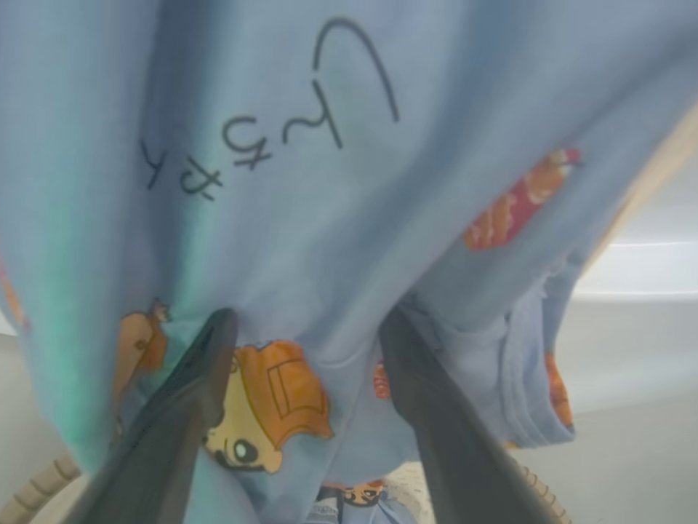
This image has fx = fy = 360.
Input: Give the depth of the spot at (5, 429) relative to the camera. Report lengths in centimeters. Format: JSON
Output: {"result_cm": 20.6}
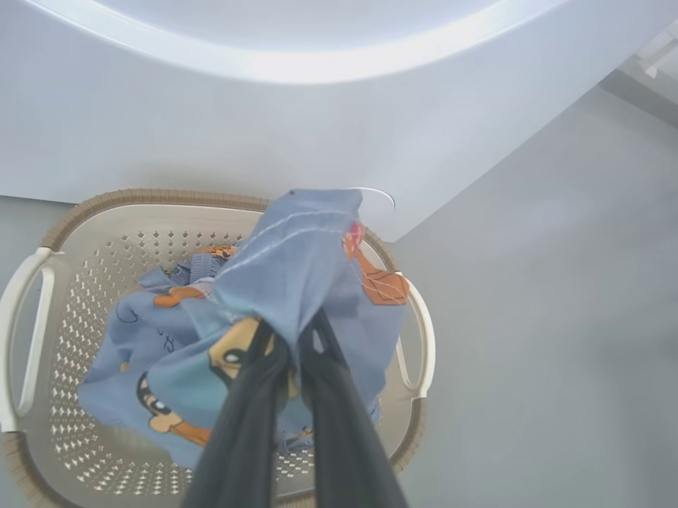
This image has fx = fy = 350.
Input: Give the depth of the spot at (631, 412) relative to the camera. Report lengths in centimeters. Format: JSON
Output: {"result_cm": 60.4}
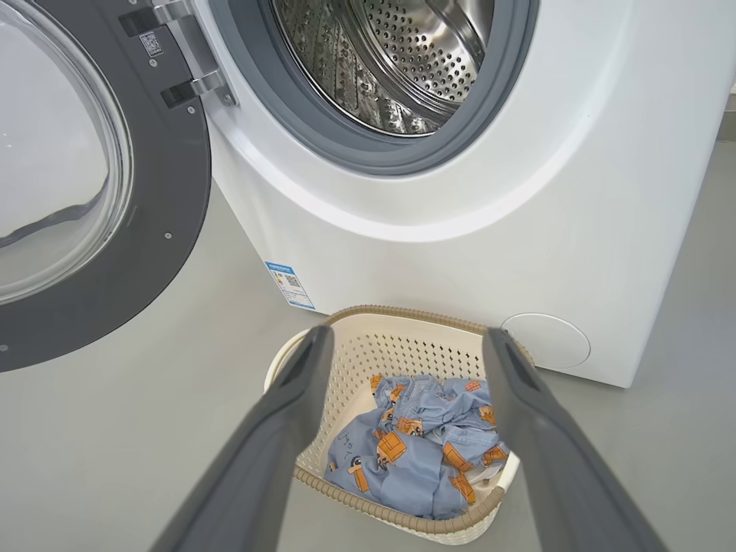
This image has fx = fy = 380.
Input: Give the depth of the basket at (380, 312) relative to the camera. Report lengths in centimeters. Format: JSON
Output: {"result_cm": 49.2}
